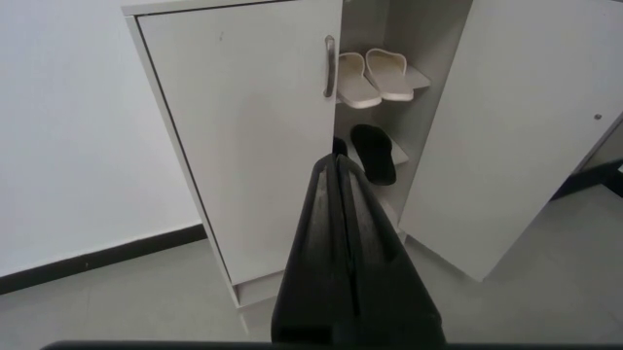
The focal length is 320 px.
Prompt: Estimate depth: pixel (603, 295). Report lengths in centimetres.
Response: 91.1 cm

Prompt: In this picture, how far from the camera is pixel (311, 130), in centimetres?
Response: 50.8 cm

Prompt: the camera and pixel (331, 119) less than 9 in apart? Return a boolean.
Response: false

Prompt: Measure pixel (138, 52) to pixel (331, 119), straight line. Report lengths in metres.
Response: 0.276 m

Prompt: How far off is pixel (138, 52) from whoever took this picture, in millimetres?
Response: 335 mm

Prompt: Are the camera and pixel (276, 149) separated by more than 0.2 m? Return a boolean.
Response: true

